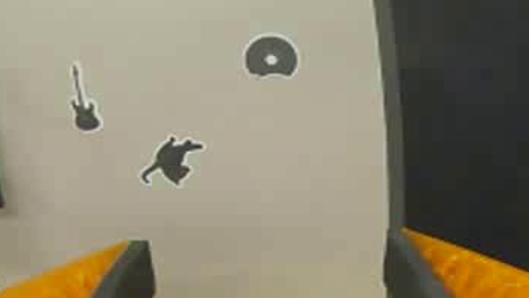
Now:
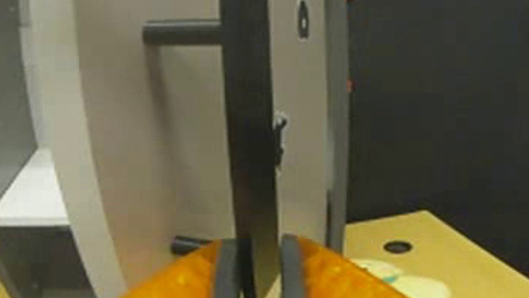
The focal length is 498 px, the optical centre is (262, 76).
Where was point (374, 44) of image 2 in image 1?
hidden
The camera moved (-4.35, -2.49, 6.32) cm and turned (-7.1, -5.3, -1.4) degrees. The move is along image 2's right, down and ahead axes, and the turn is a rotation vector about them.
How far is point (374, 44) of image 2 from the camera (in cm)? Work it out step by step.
In image 1: hidden, so can't triangulate
Estimated depth ~ 84.0 cm
